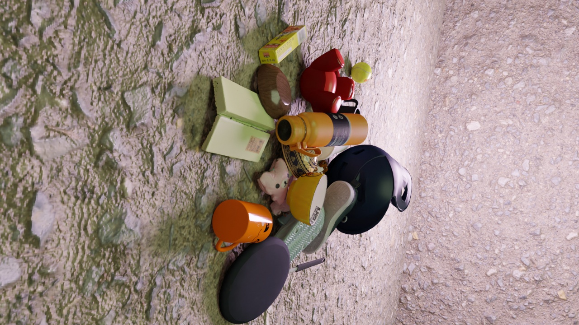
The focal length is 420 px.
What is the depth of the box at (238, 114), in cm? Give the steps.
Opposite edges: (245, 87), (232, 158)
Real span across the view: about 13.4 cm
Span in pixels = sqrt((245 - 232)^2 + (158 - 87)^2) = 72 px
Distance = focal length * real span / span in pixels = 420 * 13.4 / 72 = 78.2 cm
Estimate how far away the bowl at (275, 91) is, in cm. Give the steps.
Opposite edges: (264, 63), (280, 118)
Real span across the view: about 11.6 cm
Span in pixels = sqrt((280 - 264)^2 + (118 - 63)^2) = 57 px
Distance = focal length * real span / span in pixels = 420 * 11.6 / 57 = 85.5 cm
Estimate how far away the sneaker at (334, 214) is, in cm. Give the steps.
Opposite edges: (340, 180), (312, 253)
Real span across the view: about 20.8 cm
Span in pixels = sqrt((340 - 312)^2 + (253 - 180)^2) = 78 px
Distance = focal length * real span / span in pixels = 420 * 20.8 / 78 = 112.0 cm
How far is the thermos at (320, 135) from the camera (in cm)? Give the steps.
Opposite edges: (275, 132), (368, 132)
Real span across the view: about 20.3 cm
Span in pixels = 368 - 275 = 93 px
Distance = focal length * real span / span in pixels = 420 * 20.3 / 93 = 91.7 cm
